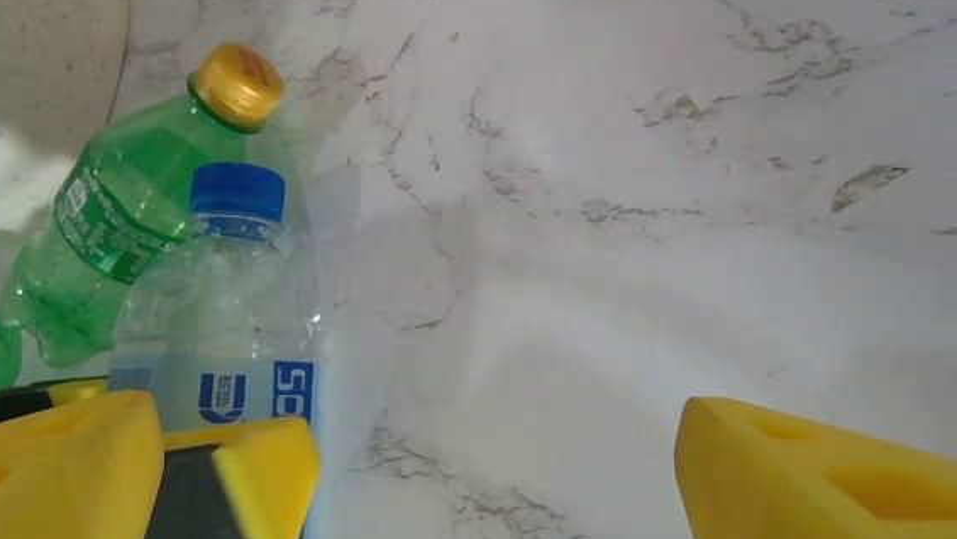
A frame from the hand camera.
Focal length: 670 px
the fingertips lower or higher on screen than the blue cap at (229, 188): lower
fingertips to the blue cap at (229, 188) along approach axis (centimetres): 11.9
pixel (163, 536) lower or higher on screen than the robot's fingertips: lower
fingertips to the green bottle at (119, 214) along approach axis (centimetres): 13.4
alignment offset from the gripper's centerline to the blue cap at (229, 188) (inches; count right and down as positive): -2.4, 0.8
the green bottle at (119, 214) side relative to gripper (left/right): left
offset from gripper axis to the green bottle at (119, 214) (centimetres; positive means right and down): -10.5, 3.8
